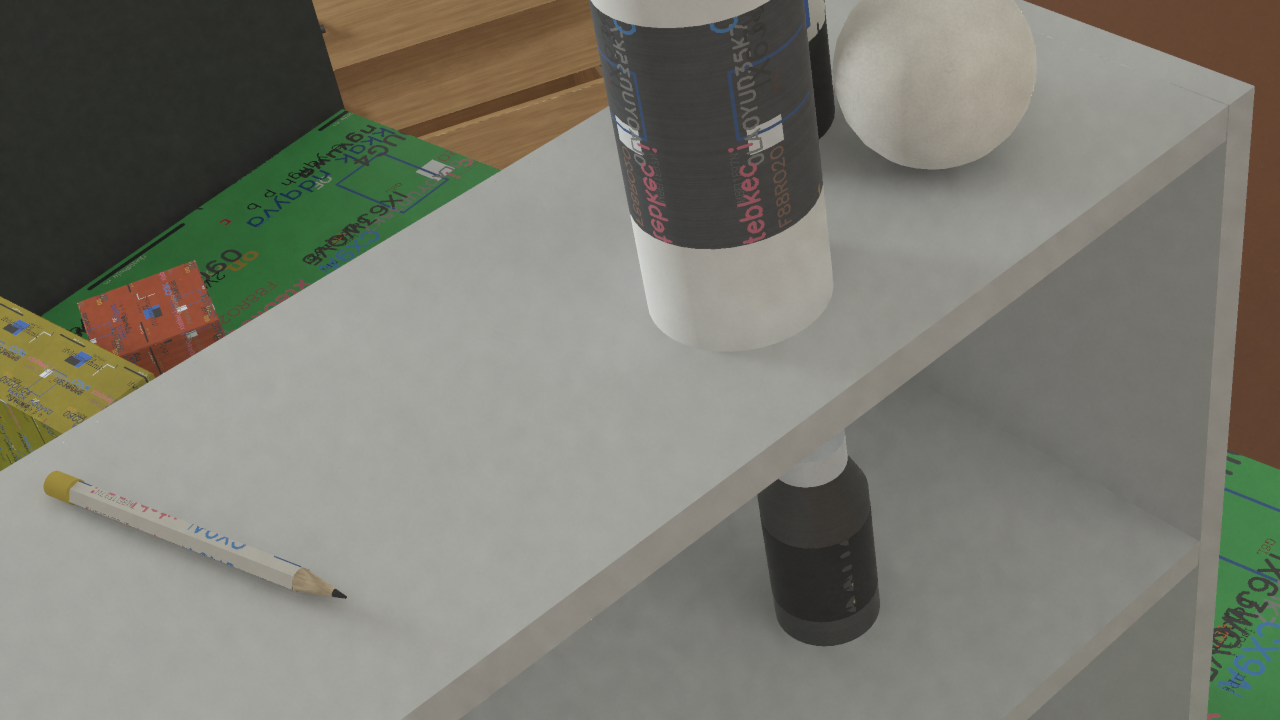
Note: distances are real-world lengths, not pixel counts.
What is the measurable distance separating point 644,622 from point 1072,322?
0.712 feet

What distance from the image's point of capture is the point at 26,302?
1412 millimetres

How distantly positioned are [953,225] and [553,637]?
198 millimetres

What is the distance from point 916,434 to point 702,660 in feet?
0.516

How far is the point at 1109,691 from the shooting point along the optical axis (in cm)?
87.5

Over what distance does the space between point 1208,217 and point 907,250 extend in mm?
137

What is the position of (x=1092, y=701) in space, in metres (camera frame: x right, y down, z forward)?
(0.220, 0.166, 0.891)

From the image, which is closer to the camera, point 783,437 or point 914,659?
point 783,437

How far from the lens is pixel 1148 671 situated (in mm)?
840

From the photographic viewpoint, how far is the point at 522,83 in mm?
2508

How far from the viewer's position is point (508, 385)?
569mm

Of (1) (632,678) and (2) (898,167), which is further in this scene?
(1) (632,678)

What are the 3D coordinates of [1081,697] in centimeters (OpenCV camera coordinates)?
(21.6, 16.5, 89.7)

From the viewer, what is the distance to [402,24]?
7.557ft

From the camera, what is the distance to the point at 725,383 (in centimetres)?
55.4

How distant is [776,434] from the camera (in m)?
0.533

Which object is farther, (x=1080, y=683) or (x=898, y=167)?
(x=1080, y=683)
